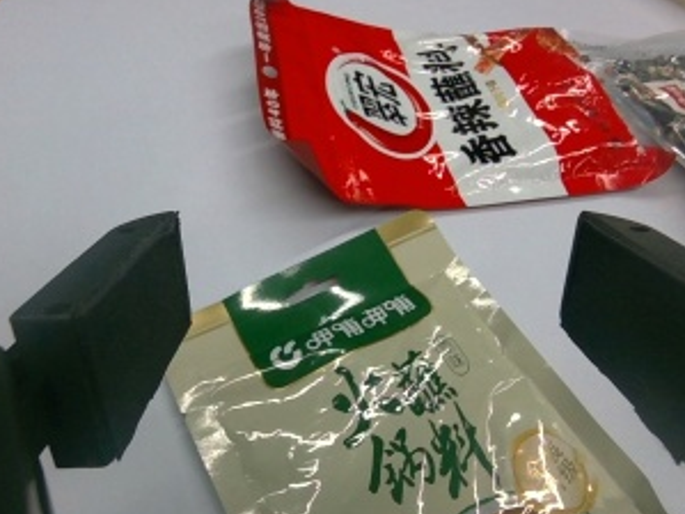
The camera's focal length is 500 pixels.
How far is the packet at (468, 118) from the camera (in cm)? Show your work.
True size ≈ 22.0 cm
Edge pixels: (259, 88), (653, 145)
Size in pixels = sqrt((653 - 259)^2 + (145 - 88)^2) = 398 px
Depth = focal length * true size / size in pixels = 500 * 22.0 / 398 = 27.6 cm
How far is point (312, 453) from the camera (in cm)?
16.2
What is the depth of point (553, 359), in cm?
20.4
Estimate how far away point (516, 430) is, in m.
0.174
